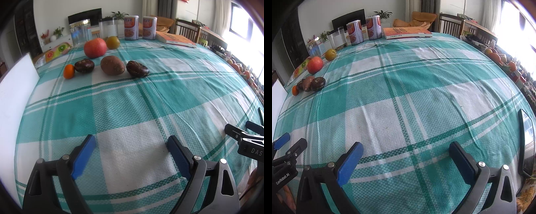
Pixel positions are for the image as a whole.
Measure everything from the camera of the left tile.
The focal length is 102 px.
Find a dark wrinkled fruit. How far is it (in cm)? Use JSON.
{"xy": [137, 69], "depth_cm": 17.2}
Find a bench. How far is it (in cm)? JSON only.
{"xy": [132, 115], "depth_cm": 13.6}
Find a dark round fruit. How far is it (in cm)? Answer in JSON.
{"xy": [84, 65], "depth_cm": 18.6}
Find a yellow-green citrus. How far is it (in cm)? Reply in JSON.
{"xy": [112, 42], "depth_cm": 27.2}
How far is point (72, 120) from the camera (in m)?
0.130
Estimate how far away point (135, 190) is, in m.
0.078
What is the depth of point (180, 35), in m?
0.436
